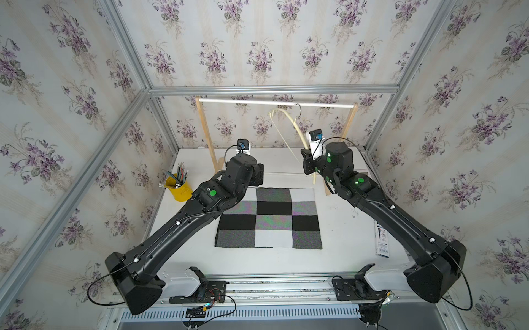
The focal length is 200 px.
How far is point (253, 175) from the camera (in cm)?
61.8
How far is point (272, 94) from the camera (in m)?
1.026
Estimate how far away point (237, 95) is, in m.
1.030
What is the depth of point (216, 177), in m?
0.524
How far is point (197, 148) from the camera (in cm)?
125.4
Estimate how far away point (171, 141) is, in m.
1.199
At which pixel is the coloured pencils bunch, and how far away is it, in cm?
(180, 180), 96.2 cm
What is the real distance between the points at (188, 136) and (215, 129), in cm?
18.1
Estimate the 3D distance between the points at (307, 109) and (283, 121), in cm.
14.8
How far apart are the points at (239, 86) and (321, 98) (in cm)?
42.4
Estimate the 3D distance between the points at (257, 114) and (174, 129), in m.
0.495
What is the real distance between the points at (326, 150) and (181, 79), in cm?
78.5
